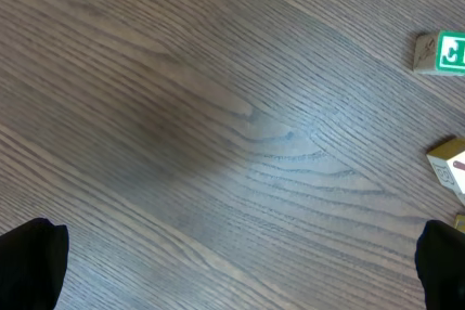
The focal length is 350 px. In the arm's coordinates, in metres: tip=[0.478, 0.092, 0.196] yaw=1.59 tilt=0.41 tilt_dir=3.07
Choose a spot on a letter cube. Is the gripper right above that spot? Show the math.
Letter cube: pixel (460, 159)
Going straight down, the gripper lands at: (218, 145)
Gap right in the picture: about 0.186 m
Gap up in the picture: about -0.006 m
Picture right, in the arm's axes = (cos(yaw), sin(yaw)) = (cos(1.59), sin(1.59)) = (-0.019, 1.000)
Picture up, in the arm's axes = (-sin(yaw), cos(yaw)) = (-1.000, -0.019)
Move = gap right * picture right + gap up * picture up = 0.186 * (-0.019, 1.000) + (-0.006) * (-1.000, -0.019) = (0.002, 0.186) m
Target = tip + move = (0.478, 0.092) + (0.002, 0.186) = (0.480, 0.278) m
Distance to move = sqrt(0.002^2 + 0.186^2) = 0.186 m
Lined up (within 0.02 m)? 0.186 >= 0.02, so no
